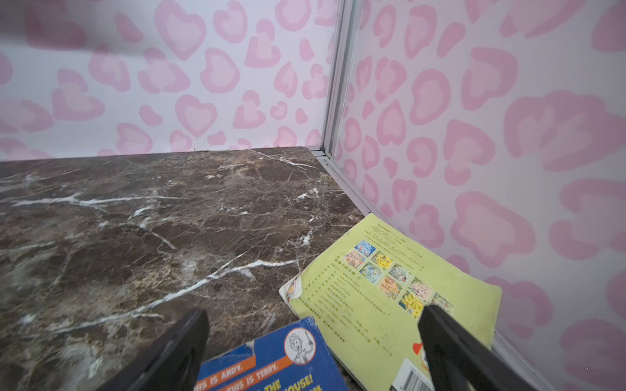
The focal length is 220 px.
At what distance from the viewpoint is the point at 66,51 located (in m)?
0.334

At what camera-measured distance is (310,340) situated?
0.160 metres

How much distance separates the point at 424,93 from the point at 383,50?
0.399 ft

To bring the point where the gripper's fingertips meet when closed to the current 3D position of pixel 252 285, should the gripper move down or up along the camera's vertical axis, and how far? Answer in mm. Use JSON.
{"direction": "down", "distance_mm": 34}

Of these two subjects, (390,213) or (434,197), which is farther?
(390,213)

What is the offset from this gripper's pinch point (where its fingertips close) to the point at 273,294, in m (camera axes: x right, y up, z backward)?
(-0.037, -0.040, -0.121)

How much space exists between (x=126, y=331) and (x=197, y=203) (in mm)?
163

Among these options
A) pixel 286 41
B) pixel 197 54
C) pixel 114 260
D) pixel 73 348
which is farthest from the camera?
pixel 286 41

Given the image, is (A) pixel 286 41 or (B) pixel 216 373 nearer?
(B) pixel 216 373

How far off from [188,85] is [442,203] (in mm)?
482

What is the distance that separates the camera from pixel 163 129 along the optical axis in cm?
43.4

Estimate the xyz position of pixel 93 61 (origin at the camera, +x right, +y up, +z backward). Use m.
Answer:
(-0.349, 0.202, -0.350)

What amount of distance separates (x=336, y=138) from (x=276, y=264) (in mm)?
391

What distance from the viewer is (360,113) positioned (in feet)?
1.527

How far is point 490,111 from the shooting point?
25.5 cm

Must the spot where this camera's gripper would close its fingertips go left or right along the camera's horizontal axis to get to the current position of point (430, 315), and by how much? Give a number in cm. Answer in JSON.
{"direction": "right", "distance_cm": 4.8}

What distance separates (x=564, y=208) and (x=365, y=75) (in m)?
0.357

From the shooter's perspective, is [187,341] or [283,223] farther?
[283,223]

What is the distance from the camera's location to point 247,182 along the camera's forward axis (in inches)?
14.53

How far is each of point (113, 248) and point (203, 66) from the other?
0.329 m

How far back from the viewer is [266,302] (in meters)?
0.209

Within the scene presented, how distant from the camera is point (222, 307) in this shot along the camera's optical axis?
7.89 inches

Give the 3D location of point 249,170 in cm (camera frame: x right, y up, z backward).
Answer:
(-11.1, 4.4, -40.1)

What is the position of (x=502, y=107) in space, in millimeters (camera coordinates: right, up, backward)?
(215, 93, -244)

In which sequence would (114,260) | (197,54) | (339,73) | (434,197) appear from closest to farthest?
(114,260) → (434,197) → (197,54) → (339,73)

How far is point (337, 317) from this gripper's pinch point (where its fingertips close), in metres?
0.118

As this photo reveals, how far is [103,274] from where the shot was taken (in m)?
0.212
